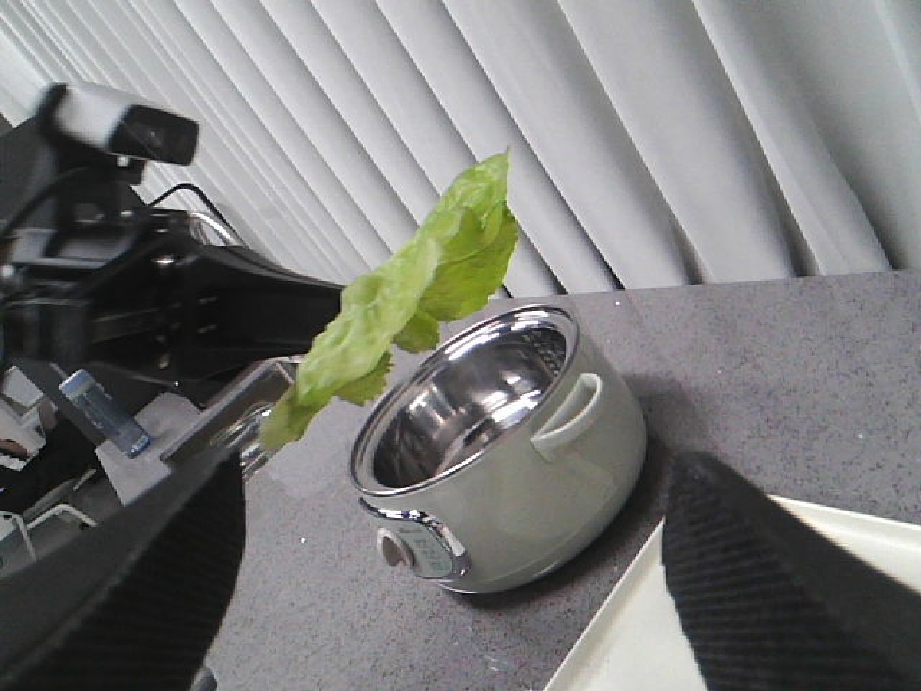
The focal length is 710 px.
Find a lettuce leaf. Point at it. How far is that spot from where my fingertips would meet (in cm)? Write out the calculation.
Where the fingertips would meet: pixel (461, 502), depth: about 12.0 cm
Lettuce leaf: pixel (446, 272), depth: about 26.5 cm
Ahead = object depth - fingertip depth = 26.5 - 12.0 = 14.5 cm
Right of the fingertips: about -0.5 cm
Down from the fingertips: about -5.0 cm
Straight-line distance = sqrt(ahead^2 + right^2 + down^2) = sqrt(14.5^2 + (-0.5)^2 + (-5.0)^2) = 15.3 cm
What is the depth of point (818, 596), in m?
0.08
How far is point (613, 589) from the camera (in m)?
0.52
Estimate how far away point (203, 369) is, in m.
0.30
